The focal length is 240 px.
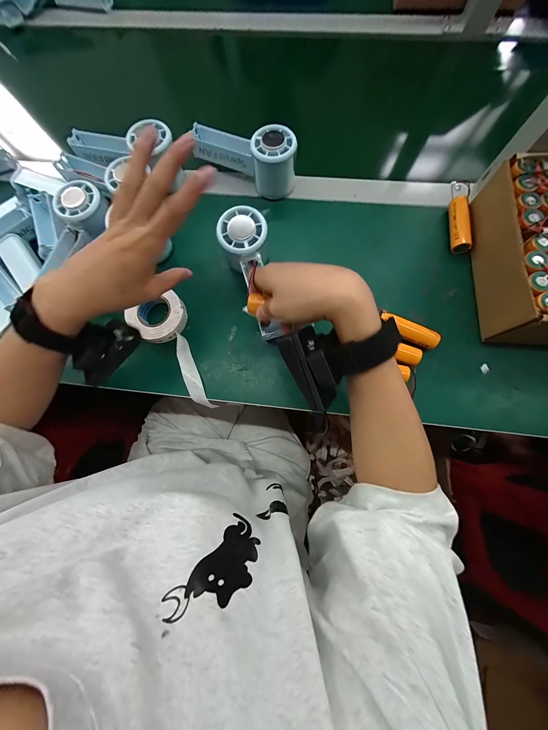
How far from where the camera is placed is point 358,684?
11.5 cm

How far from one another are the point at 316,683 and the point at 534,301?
334 mm

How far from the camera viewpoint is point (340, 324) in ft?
0.590

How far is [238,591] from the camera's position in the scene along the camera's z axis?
0.498ft

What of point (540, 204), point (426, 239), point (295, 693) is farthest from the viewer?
point (426, 239)

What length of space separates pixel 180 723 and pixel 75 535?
124 mm

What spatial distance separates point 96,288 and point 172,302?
11.7cm

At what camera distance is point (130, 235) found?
0.638ft

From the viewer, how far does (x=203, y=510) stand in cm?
20.6

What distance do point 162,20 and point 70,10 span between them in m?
0.172

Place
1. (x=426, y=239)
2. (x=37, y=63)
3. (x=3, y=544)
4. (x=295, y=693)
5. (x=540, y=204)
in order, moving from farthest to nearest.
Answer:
(x=37, y=63) → (x=426, y=239) → (x=540, y=204) → (x=3, y=544) → (x=295, y=693)

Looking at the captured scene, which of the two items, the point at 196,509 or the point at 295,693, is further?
the point at 196,509

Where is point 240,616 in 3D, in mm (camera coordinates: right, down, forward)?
(-19, 145, 140)

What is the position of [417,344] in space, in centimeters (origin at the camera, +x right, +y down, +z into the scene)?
(17.2, -2.5, 29.1)

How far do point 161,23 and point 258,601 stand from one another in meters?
0.866

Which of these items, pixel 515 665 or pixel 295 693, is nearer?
pixel 295 693

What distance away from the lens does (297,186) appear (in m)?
0.354

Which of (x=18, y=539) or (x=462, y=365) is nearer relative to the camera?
(x=18, y=539)

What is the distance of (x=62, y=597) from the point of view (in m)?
0.137

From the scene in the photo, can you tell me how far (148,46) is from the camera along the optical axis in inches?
19.67

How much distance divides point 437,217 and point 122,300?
404 mm

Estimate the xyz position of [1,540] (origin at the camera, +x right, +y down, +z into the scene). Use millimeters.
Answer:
(-175, 113, 156)

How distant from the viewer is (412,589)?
145 millimetres
